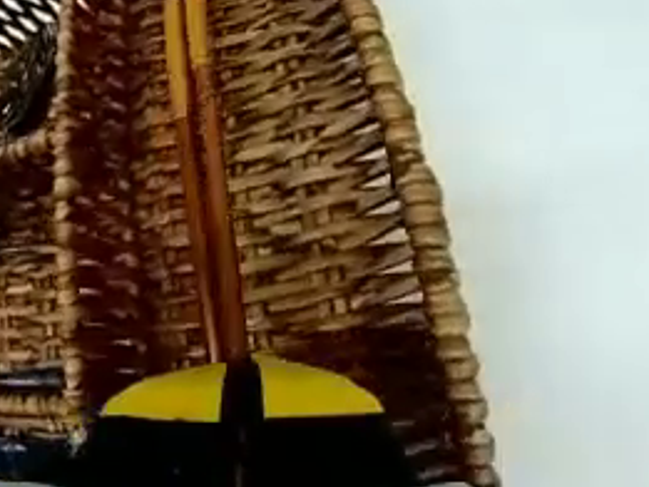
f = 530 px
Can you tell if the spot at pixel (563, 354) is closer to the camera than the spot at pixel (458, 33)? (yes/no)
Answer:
Yes
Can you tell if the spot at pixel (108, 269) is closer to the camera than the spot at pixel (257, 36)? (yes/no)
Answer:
Yes
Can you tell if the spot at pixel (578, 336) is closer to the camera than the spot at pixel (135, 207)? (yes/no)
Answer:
Yes
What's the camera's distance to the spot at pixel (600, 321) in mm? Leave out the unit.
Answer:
148
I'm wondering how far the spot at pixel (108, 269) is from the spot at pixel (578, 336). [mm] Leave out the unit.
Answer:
146
